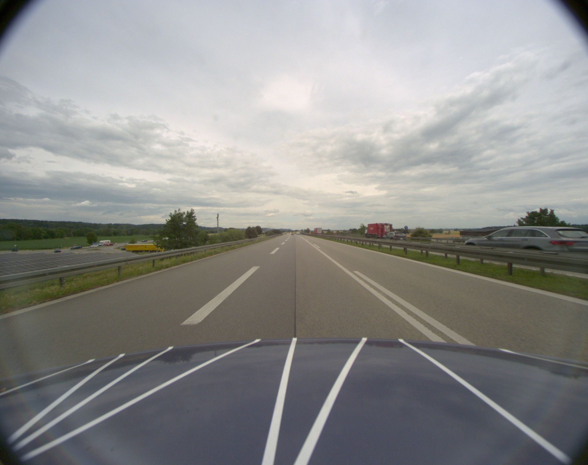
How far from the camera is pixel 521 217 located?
44510 millimetres

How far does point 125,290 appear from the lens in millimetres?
6472

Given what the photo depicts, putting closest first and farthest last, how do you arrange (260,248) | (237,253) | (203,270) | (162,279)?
(162,279) → (203,270) → (237,253) → (260,248)

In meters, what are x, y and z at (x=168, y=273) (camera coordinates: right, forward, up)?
(-5.67, 9.27, -1.71)

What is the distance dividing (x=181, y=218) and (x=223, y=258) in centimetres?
1487

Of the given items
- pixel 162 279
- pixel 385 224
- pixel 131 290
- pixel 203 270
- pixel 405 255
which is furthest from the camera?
pixel 385 224

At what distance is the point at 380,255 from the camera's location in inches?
513

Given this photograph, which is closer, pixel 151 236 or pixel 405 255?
pixel 405 255

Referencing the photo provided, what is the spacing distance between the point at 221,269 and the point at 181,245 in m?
17.3

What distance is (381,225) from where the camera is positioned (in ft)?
139

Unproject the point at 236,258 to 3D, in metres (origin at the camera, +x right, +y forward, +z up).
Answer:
(-4.07, 14.25, -1.60)

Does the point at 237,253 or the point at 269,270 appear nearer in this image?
the point at 269,270

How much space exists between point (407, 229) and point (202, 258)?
4100cm

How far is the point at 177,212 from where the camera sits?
26.0 m

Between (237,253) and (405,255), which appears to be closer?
(405,255)

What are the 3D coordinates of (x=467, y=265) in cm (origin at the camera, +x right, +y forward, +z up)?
(758, 910, -134)

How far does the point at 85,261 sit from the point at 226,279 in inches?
2744

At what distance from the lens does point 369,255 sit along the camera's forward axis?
42.9ft

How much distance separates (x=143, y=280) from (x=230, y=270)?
3271 mm

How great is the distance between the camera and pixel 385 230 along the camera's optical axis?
41.1m

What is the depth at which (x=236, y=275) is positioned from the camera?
826cm

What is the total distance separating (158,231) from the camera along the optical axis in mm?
23704

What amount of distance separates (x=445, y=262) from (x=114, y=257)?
8094 centimetres
